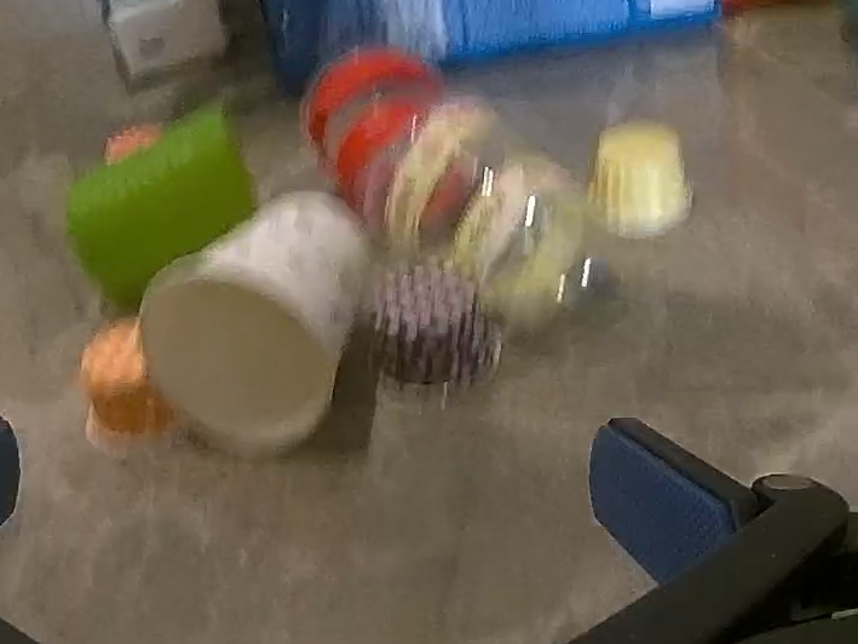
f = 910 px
1. Looking at the white paper cup at x=246, y=328, how wide is it (mm)? A rough figure will do. Say it as you would aloud.
eighty-four millimetres
2. Which is nearer in depth, the white paper cup at x=246, y=328 or the green cup at x=166, y=202?
the white paper cup
